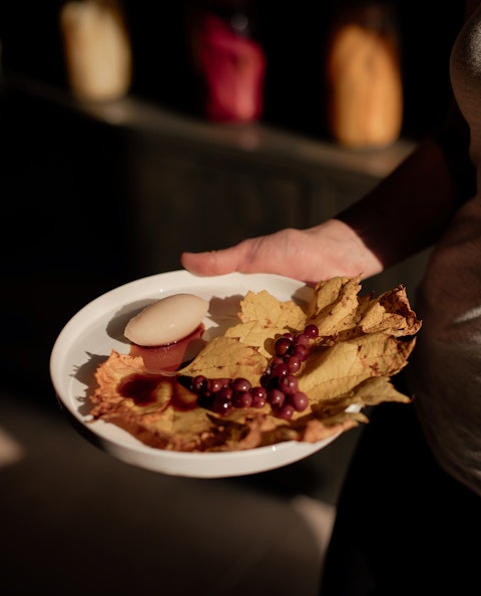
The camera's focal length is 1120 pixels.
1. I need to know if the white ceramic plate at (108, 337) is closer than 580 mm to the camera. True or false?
false
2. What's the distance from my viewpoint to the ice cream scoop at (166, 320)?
about 794 mm
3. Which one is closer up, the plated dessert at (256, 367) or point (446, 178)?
the plated dessert at (256, 367)
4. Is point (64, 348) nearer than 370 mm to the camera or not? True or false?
false
